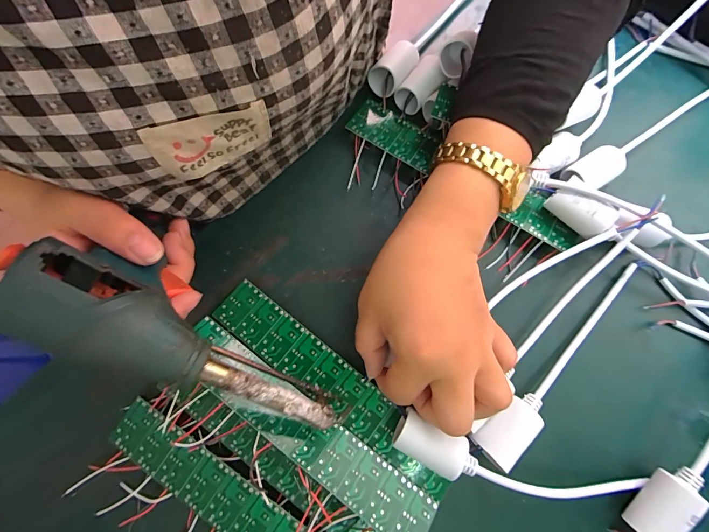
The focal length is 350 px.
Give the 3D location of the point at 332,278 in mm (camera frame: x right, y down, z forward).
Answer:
(-18, 10, 279)

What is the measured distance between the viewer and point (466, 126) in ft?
0.720

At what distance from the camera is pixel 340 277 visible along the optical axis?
0.915 ft

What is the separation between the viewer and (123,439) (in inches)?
9.37

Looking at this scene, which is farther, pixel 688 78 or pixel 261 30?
pixel 688 78

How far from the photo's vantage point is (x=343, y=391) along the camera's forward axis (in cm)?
24.7

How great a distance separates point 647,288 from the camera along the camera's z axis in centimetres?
28.6

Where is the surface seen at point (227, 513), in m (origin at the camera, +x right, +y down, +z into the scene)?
(-0.081, 0.159, 0.227)

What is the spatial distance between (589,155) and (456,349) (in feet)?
0.685

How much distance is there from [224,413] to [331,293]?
0.113 m

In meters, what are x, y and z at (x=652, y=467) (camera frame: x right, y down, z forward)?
(0.205, 0.139, 0.243)

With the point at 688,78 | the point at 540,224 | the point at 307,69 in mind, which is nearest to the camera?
the point at 307,69

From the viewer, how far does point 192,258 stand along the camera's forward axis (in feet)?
0.776

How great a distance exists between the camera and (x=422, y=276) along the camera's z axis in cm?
19.4

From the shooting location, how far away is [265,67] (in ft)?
0.521

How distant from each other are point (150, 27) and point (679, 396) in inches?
15.22

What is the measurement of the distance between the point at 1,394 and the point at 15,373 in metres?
0.047

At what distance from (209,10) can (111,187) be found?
10.3cm

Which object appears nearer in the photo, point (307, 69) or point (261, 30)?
point (261, 30)

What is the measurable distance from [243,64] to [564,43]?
0.184 m

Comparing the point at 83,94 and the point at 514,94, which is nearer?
the point at 83,94

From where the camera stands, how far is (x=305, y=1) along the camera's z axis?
147mm

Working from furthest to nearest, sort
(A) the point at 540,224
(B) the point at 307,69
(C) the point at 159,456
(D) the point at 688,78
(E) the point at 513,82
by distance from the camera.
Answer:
(D) the point at 688,78, (A) the point at 540,224, (C) the point at 159,456, (E) the point at 513,82, (B) the point at 307,69
